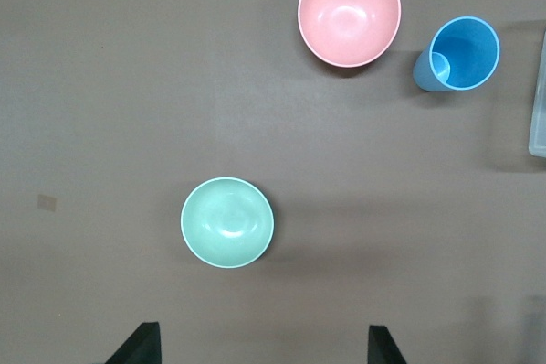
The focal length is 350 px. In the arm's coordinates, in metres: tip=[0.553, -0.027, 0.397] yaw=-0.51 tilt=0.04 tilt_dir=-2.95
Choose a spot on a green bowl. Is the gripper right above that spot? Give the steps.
Green bowl: pixel (226, 215)
Where the gripper would land: (288, 205)
Offset right in the image ≈ -0.097 m
Offset up in the image ≈ -0.012 m
Image right, in the arm's axes = (cos(yaw), sin(yaw)) = (cos(-0.51), sin(-0.51)) = (0.873, -0.488)
Image up, in the arm's axes = (-sin(yaw), cos(yaw)) = (0.488, 0.873)
Move = offset right * image right + offset up * image up = -0.097 * (0.873, -0.488) + (-0.012) * (0.488, 0.873) = (-0.091, 0.037) m
Target = tip + move = (0.553, -0.027) + (-0.091, 0.037) = (0.462, 0.010) m
Distance to move = sqrt((-0.091)^2 + 0.037^2) = 0.098 m
Lined up (within 0.02 m)? 0.098 >= 0.02, so no
